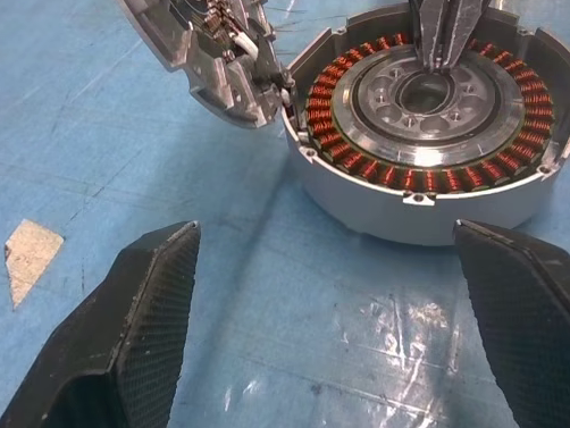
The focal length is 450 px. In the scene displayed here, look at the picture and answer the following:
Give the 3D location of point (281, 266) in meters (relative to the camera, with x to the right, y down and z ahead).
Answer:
(-0.001, 0.017, 0.146)

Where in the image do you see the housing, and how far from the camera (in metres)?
(430, 126), 0.139 metres

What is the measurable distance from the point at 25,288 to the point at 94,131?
77mm

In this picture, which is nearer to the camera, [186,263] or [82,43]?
[186,263]

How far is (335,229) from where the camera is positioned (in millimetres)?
151

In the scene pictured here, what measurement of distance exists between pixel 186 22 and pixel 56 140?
4.60 inches

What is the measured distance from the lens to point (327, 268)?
143 mm

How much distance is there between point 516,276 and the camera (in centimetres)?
8.1

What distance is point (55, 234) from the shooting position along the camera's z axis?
166 millimetres

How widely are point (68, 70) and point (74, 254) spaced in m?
0.120

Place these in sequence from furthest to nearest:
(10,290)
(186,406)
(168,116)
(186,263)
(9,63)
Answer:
(9,63), (168,116), (10,290), (186,406), (186,263)

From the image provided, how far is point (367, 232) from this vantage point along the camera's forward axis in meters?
0.140

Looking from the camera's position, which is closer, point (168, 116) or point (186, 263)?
point (186, 263)

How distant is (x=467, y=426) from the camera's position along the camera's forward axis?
4.53 inches

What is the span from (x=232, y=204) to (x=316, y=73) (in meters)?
0.057

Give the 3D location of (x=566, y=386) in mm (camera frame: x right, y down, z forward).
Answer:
(41, 26, 67)

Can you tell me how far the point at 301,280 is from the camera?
0.142 metres

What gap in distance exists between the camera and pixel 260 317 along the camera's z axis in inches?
5.40
